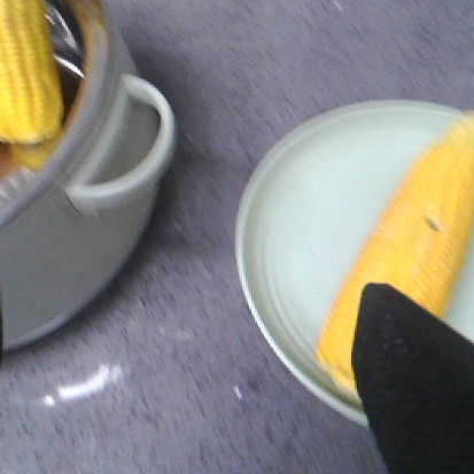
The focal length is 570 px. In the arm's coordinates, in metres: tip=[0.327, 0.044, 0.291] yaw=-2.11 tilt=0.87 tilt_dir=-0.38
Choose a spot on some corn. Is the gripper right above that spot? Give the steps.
Corn: pixel (417, 247)
Spot straight below the gripper: (249, 426)
Offset right in the picture ≈ 0.093 m
Offset up in the picture ≈ 0.082 m
Picture right, in the arm's axes = (cos(yaw), sin(yaw)) = (cos(-2.11), sin(-2.11)) = (-0.513, -0.858)
Picture up, in the arm's axes = (-sin(yaw), cos(yaw)) = (0.858, -0.513)
Move = offset right × picture right + offset up × picture up = 0.093 × (-0.513, -0.858) + 0.082 × (0.858, -0.513) = (0.023, -0.122) m
Goal = tip + move = (0.327, 0.044) + (0.023, -0.122) = (0.350, -0.078) m
Length of the move = √(0.023² + (-0.122)²) = 0.124 m
Lined up (within 0.02 m)? 0.124 ≥ 0.02, so no
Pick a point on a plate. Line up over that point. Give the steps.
Plate: pixel (317, 193)
Spot straight below the gripper: (249, 426)
Offset right in the picture ≈ 0.049 m
Offset up in the picture ≈ 0.138 m
Picture right, in the arm's axes = (cos(yaw), sin(yaw)) = (cos(-2.11), sin(-2.11)) = (-0.513, -0.858)
Picture up, in the arm's axes = (-sin(yaw), cos(yaw)) = (0.858, -0.513)
Move = offset right × picture right + offset up × picture up = 0.049 × (-0.513, -0.858) + 0.138 × (0.858, -0.513) = (0.093, -0.113) m
Goal = tip + move = (0.327, 0.044) + (0.093, -0.113) = (0.420, -0.069) m
Length of the move = √(0.093² + (-0.113)²) = 0.146 m
Lined up before the move (within 0.02 m)? 0.146 ≥ 0.02, so no
